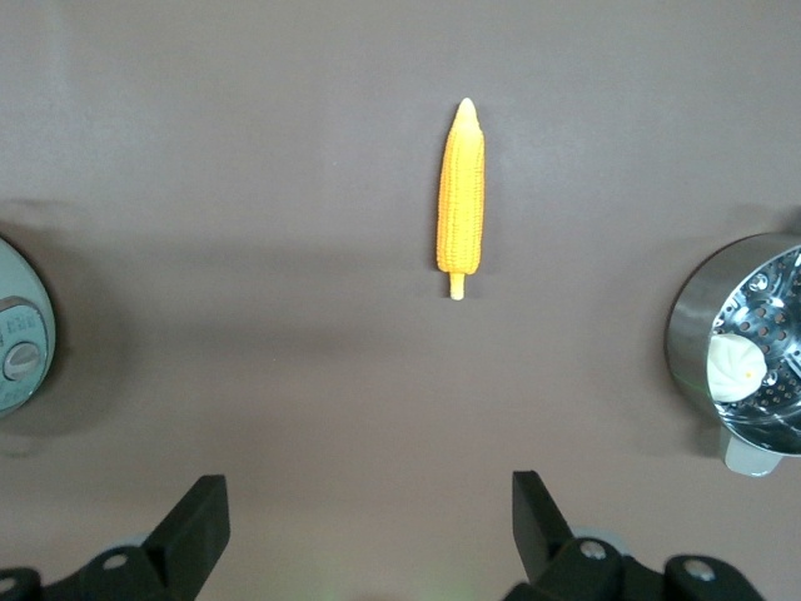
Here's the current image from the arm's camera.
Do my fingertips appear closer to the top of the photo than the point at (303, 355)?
no
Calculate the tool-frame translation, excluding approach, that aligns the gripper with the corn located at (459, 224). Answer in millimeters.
right 73 millimeters, up 100 millimeters
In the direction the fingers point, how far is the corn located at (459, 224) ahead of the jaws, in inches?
approximately 14.2 inches
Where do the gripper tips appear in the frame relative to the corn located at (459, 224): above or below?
below
